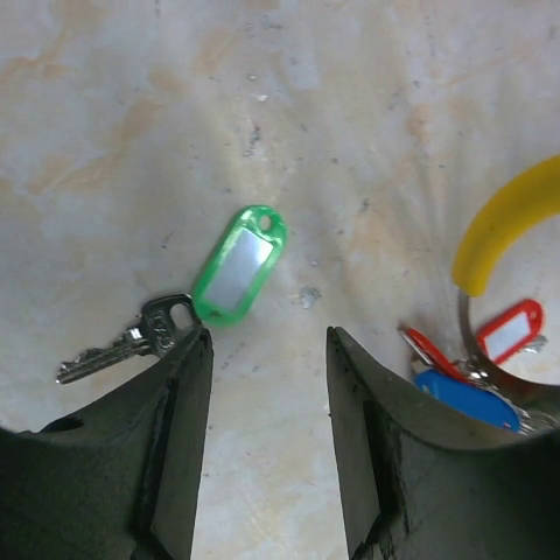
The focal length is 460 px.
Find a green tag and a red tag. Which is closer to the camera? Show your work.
Green tag: at (239, 267), depth ~ 17.1 cm
Red tag: at (503, 337), depth ~ 23.1 cm
Comparison: 17.1 < 23.1
Closer to the camera: green tag
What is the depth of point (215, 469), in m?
0.186
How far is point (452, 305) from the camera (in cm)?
21.5
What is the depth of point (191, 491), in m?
0.117
